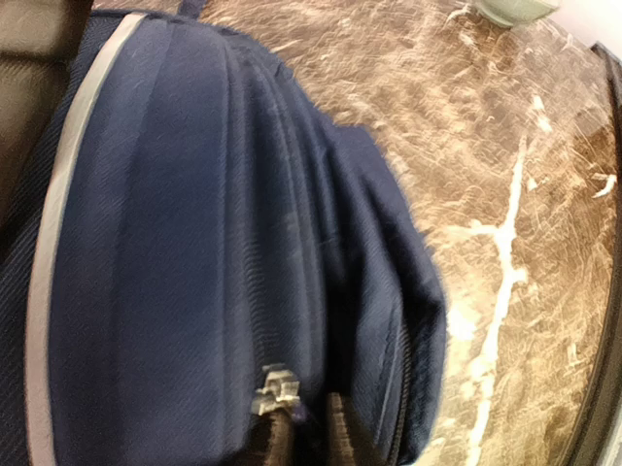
Prompt: If I'm looking through this camera, how far away is the spot at <191, 395>? A rough figure will do.
Response: 72 millimeters.

Prompt: What's the depth to the spot at <486, 163>? A rough figure will do.
Response: 203 millimeters.

Prompt: Compute the depth of the spot at <498, 202> in camera coordinates. A rough figure will do.
Response: 193 millimeters.

